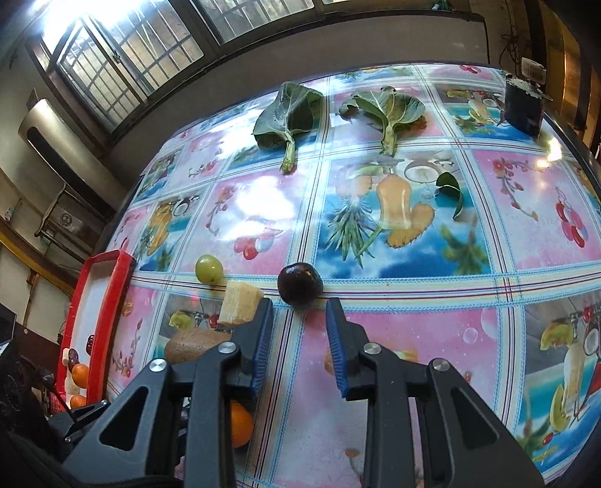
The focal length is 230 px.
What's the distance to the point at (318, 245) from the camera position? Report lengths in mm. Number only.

168

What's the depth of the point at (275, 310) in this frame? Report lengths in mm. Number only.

154

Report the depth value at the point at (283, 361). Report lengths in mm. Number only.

132

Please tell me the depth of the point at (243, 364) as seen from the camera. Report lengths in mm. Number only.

73

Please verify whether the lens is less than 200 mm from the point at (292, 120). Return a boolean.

false

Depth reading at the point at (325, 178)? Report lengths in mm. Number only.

203

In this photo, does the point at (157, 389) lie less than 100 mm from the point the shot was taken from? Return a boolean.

true

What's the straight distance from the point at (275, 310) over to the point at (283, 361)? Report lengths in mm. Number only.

36

